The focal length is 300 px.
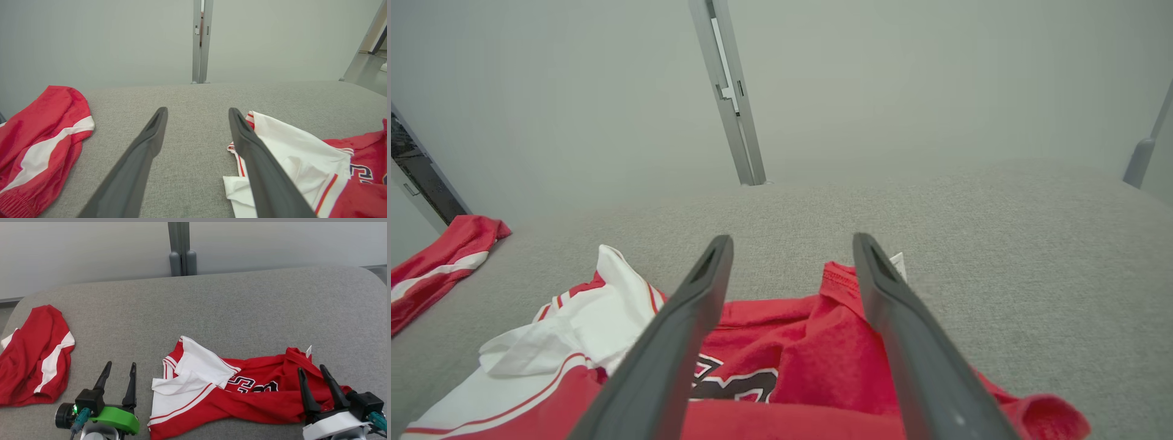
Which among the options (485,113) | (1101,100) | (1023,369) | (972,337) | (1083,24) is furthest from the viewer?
(485,113)

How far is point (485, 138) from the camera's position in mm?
836

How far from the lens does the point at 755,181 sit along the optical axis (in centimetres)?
83.7

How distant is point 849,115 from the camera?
0.72 meters

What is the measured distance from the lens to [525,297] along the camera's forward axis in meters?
0.33

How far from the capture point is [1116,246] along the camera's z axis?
0.25 m

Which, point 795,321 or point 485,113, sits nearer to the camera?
point 795,321

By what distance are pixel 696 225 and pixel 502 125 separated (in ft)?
2.74

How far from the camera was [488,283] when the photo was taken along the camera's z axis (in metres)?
0.38

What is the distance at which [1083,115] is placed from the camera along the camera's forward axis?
661 millimetres

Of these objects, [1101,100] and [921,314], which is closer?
[921,314]

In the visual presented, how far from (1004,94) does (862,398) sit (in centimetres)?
77.4

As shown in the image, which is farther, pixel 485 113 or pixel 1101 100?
pixel 485 113

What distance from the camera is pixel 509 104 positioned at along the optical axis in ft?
2.56

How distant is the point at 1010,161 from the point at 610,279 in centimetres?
54.5

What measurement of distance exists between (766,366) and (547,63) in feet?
2.99

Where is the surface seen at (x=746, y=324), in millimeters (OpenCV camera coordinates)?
(-28, 81, 232)

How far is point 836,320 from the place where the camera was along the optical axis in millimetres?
179

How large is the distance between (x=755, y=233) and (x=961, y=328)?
221 millimetres

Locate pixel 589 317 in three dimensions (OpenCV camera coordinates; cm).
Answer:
(-17.0, 8.7, 26.2)

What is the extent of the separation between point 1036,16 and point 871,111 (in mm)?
361

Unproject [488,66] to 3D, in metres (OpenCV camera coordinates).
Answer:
(-0.750, -0.392, 0.731)

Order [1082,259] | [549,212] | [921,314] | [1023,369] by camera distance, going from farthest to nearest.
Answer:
[549,212], [1082,259], [1023,369], [921,314]
